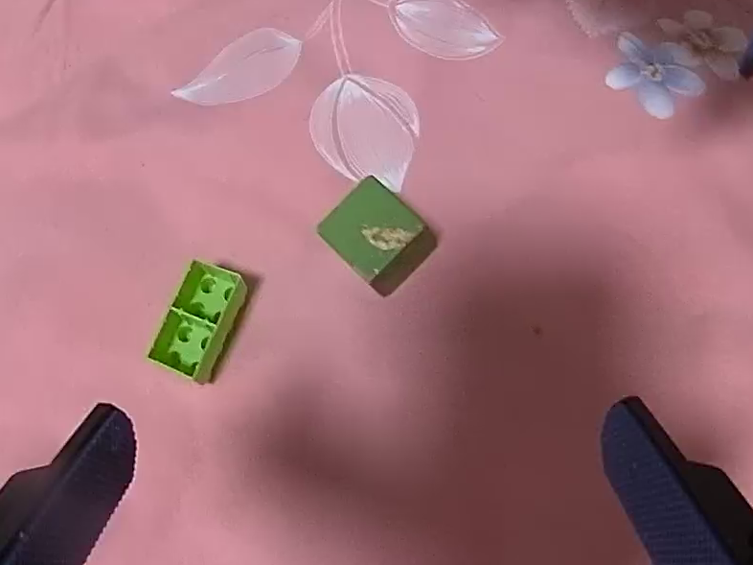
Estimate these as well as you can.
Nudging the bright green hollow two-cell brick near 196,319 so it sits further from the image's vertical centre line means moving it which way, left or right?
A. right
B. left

B.

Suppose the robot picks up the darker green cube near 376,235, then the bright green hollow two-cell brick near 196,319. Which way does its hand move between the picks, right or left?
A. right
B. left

B.

